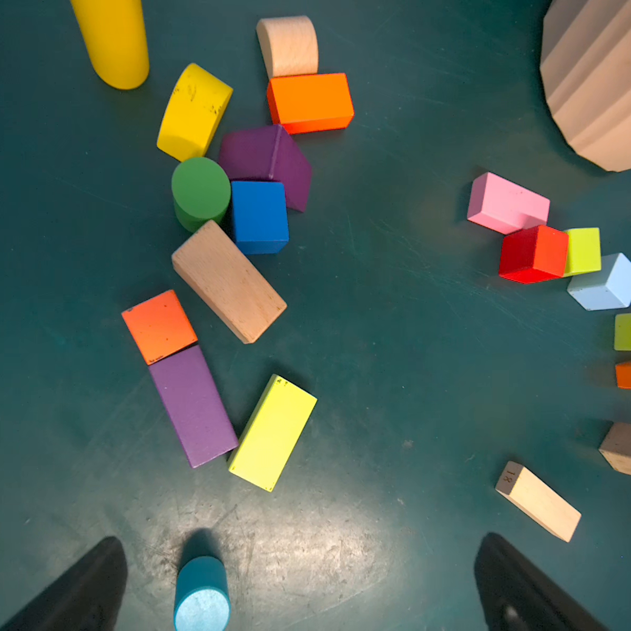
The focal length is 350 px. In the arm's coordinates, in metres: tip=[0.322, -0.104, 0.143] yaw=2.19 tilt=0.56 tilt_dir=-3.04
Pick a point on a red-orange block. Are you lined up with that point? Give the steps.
Red-orange block: at (308, 99)
Where the gripper would land: (240, 437)
Offset right in the image: about 0.041 m
Offset up in the image: about 0.190 m
Image right, in the arm's axes = (cos(yaw), sin(yaw)) = (cos(2.19), sin(2.19)) = (-0.580, 0.814)
Image up, in the arm's axes = (-sin(yaw), cos(yaw)) = (-0.814, -0.580)
Move = offset right * image right + offset up * image up = 0.041 * (-0.580, 0.814) + 0.190 * (-0.814, -0.580) = (-0.178, -0.077) m
New position = tip + move = (0.322, -0.104) + (-0.178, -0.077) = (0.144, -0.181) m
Distance to move = sqrt((-0.178)^2 + (-0.077)^2) = 0.194 m
Lined up (within 0.02 m)? 0.194 >= 0.02, so no
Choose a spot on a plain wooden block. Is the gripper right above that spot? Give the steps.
Plain wooden block: at (214, 268)
Where the gripper would land: (240, 437)
Offset right in the image: about -0.016 m
Offset up in the image: about 0.088 m
Image right, in the arm's axes = (cos(yaw), sin(yaw)) = (cos(2.19), sin(2.19)) = (-0.580, 0.814)
Image up, in the arm's axes = (-sin(yaw), cos(yaw)) = (-0.814, -0.580)
Move = offset right * image right + offset up * image up = -0.016 * (-0.580, 0.814) + 0.088 * (-0.814, -0.580) = (-0.062, -0.064) m
New position = tip + move = (0.322, -0.104) + (-0.062, -0.064) = (0.260, -0.168) m
Distance to move = sqrt((-0.062)^2 + (-0.064)^2) = 0.089 m
Lined up (within 0.02 m)? 0.089 >= 0.02, so no
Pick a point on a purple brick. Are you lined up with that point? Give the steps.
Purple brick: at (182, 377)
Where the gripper would land: (240, 437)
Offset right in the image: about -0.032 m
Offset up in the image: about 0.033 m
Image right, in the arm's axes = (cos(yaw), sin(yaw)) = (cos(2.19), sin(2.19)) = (-0.580, 0.814)
Image up, in the arm's axes = (-sin(yaw), cos(yaw)) = (-0.814, -0.580)
Move = offset right * image right + offset up * image up = -0.032 * (-0.580, 0.814) + 0.033 * (-0.814, -0.580) = (-0.008, -0.045) m
New position = tip + move = (0.322, -0.104) + (-0.008, -0.045) = (0.314, -0.149) m
Distance to move = sqrt((-0.008)^2 + (-0.045)^2) = 0.046 m
Lined up (within 0.02 m)? 0.046 >= 0.02, so no
